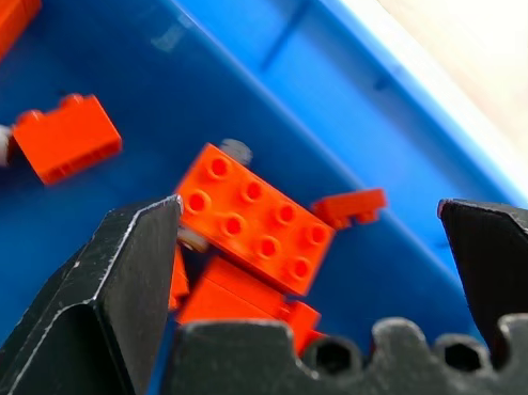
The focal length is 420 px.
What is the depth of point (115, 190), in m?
0.163
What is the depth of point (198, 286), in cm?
14.6
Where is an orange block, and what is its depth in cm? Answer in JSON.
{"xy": [236, 211], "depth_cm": 15.1}
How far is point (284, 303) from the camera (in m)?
0.159
